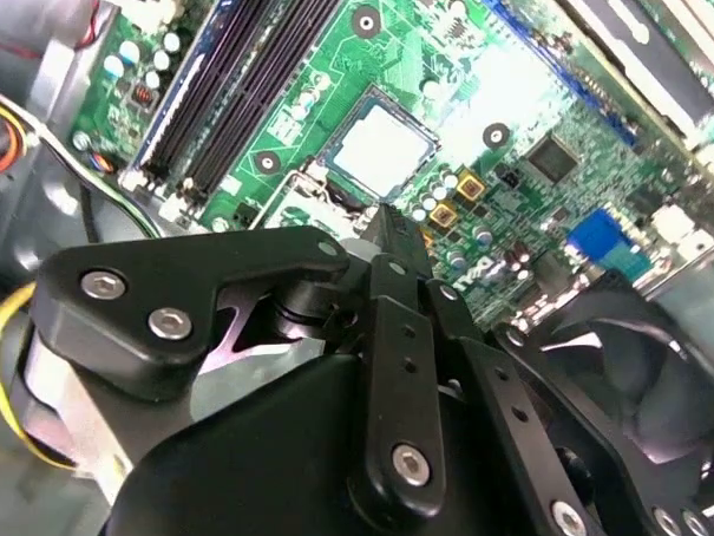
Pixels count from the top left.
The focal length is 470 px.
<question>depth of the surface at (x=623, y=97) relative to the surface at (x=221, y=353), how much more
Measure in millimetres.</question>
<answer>From the camera, the surface at (x=623, y=97) is more distant than the surface at (x=221, y=353) by 41mm.</answer>
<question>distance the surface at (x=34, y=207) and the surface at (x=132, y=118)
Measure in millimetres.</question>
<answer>Measured point to point, the surface at (x=34, y=207) and the surface at (x=132, y=118) are 87mm apart.</answer>
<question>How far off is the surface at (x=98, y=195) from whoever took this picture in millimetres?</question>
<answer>The surface at (x=98, y=195) lies at roughly 240mm from the camera.</answer>
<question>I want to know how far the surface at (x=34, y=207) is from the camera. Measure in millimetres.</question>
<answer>The z-distance from the camera to the surface at (x=34, y=207) is 246mm.</answer>
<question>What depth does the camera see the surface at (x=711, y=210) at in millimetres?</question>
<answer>Looking through the camera, the surface at (x=711, y=210) is about 188mm away.</answer>
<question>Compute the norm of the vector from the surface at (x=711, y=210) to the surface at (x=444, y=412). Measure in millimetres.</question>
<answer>Measured point to point, the surface at (x=711, y=210) and the surface at (x=444, y=412) are 169mm apart.</answer>
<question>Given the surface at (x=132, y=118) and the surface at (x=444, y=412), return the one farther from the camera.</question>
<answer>Of the surface at (x=132, y=118) and the surface at (x=444, y=412), the more distant from the viewpoint is the surface at (x=132, y=118).</answer>
